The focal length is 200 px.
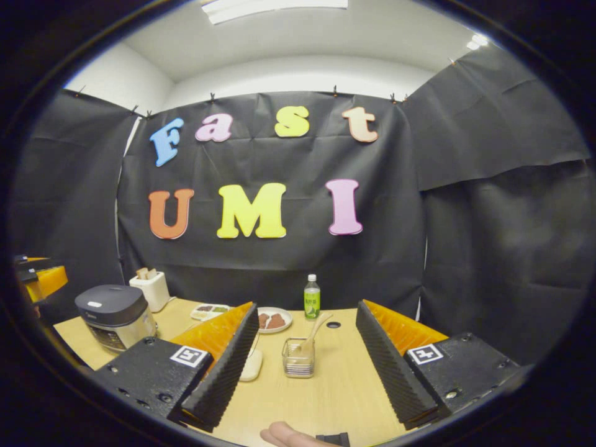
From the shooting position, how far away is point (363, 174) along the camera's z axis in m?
0.952

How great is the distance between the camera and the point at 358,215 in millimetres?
952

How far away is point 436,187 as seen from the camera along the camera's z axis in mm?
802

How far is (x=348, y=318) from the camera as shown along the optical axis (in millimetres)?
691

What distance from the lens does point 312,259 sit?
37.46 inches

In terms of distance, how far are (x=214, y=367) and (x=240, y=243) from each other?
95.2cm

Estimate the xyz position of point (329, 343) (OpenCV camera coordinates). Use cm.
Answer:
(9.6, 42.6, 51.7)

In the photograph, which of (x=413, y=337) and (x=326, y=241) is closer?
(x=413, y=337)

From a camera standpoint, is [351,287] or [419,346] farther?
[351,287]

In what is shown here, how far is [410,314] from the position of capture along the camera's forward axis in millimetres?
903

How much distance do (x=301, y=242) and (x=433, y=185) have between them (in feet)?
2.456

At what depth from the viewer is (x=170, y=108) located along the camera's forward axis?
3.218 ft

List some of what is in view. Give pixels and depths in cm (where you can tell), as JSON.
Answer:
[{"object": "cooker", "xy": [113, 315]}, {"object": "holder", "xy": [297, 359], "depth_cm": 35.4}, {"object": "white rice box", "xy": [250, 365], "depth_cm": 37.9}, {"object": "green bottle", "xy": [311, 298], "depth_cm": 70.6}]

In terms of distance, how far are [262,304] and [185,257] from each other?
1.655 feet

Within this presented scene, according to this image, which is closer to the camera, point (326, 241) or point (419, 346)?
point (419, 346)

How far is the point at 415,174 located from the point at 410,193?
14.0cm

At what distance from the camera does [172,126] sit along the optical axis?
972 millimetres

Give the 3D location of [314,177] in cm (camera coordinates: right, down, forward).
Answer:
(8.3, -26.8, 99.9)
